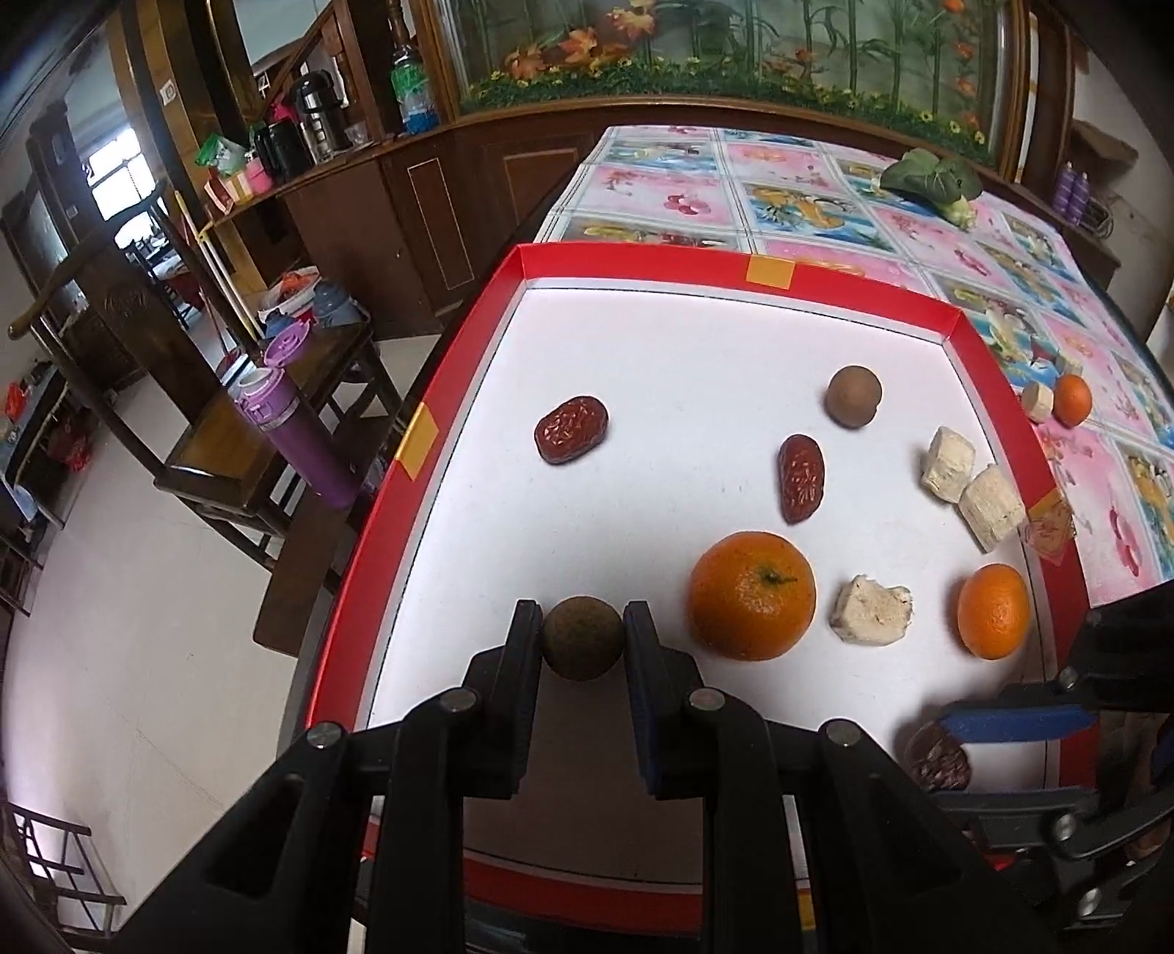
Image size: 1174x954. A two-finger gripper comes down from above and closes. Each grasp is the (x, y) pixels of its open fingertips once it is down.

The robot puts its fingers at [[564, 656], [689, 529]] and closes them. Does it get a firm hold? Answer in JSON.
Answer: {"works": false, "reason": "slips"}

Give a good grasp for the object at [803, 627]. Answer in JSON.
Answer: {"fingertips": [[656, 685], [812, 542]]}

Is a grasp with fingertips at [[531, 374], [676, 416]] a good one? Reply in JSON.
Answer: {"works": false, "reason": "misses"}

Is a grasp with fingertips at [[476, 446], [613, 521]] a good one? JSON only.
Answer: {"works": false, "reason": "slips"}

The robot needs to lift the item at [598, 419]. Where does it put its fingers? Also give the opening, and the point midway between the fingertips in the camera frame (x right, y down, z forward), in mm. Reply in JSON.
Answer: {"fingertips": [[498, 418], [655, 465]], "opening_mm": 64, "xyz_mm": [-4, -21, 164]}

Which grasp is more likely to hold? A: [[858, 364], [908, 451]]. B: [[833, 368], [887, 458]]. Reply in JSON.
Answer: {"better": "B", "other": "slips"}

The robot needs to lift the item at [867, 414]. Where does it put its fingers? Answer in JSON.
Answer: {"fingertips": [[803, 382], [892, 436]]}

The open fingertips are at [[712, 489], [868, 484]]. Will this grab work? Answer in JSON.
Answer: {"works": true}

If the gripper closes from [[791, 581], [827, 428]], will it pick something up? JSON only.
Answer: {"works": false, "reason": "blocked"}

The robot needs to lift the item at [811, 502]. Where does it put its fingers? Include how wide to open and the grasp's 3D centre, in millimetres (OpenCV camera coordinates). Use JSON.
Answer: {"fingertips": [[746, 485], [842, 489]], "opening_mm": 38, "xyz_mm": [75, -3, 146]}

